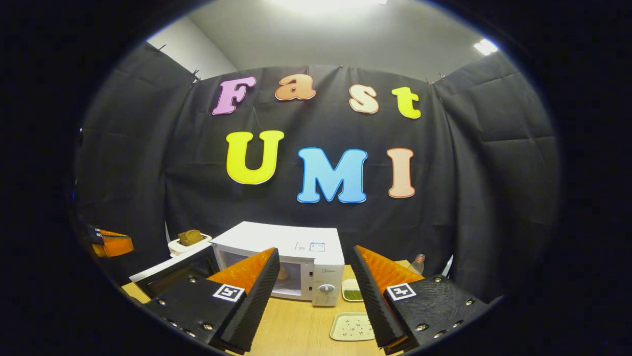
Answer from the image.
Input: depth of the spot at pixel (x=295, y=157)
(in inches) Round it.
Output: approximately 38 in
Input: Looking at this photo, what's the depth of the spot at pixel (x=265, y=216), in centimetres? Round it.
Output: approximately 94 cm
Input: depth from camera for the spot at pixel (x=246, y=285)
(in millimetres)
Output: approximately 71 mm
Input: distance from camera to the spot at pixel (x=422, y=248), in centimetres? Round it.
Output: approximately 94 cm
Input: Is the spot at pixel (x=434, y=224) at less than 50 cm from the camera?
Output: no
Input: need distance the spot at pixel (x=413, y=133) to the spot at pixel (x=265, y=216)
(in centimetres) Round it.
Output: approximately 120 cm
